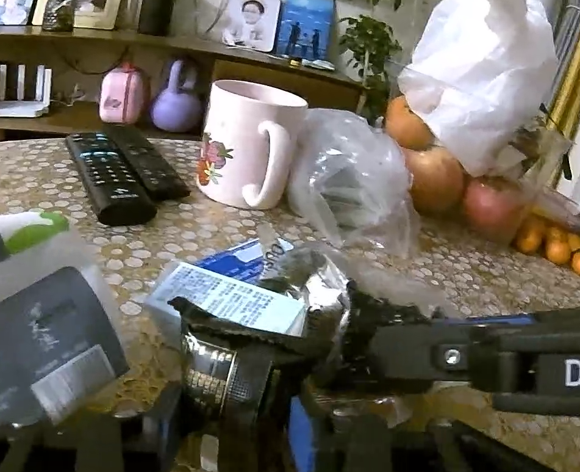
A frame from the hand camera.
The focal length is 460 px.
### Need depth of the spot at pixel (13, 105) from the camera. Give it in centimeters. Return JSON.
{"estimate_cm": 140.1}

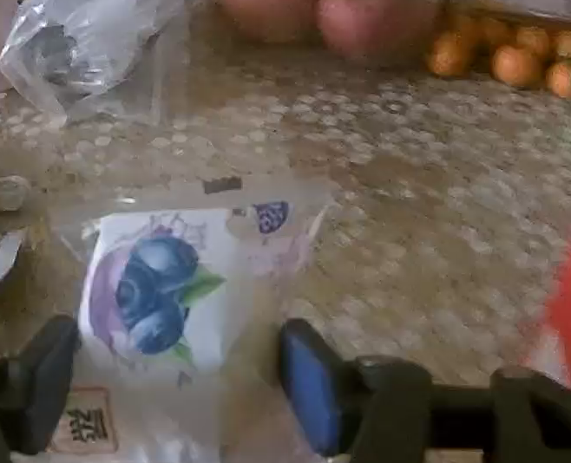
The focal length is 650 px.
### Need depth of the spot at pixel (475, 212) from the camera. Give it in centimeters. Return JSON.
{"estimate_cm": 35.9}

